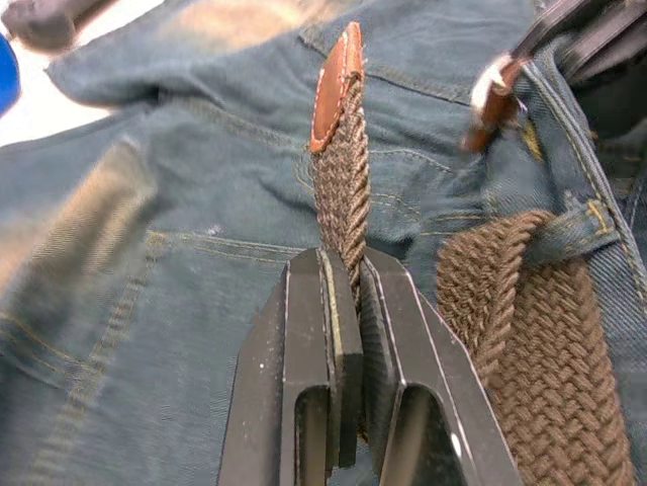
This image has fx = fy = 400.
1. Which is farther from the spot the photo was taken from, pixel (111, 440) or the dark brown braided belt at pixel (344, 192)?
Farther: pixel (111, 440)
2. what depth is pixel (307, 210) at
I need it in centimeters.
The camera is 23.7 centimeters from pixel (307, 210).
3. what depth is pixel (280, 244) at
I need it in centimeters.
It's 22.7 centimeters away.
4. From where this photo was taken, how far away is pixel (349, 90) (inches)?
Somewhere near 4.1 inches.
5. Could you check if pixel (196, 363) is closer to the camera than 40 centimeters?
Yes
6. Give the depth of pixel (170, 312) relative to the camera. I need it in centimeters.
21.9 centimeters, roughly.
